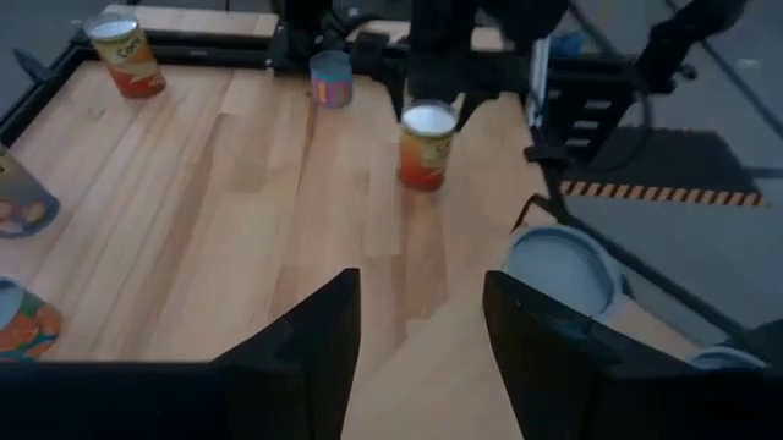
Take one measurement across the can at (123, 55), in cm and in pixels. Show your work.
Actual span ≈ 6.6 cm
Edge pixels: (105, 65), (147, 44)
Span in pixels = sqrt((147 - 105)^2 + (65 - 44)^2) = 47 px
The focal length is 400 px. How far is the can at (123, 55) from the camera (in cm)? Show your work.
Distance from the camera = focal length * actual span / span in pixels = 400 * 6.6 / 47 = 56.2 cm
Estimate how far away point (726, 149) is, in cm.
192.3
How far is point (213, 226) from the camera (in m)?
0.47
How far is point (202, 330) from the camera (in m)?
0.40
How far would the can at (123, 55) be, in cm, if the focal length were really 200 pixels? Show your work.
Distance from the camera = focal length * actual span / span in pixels = 200 * 6.6 / 47 = 28.1 cm
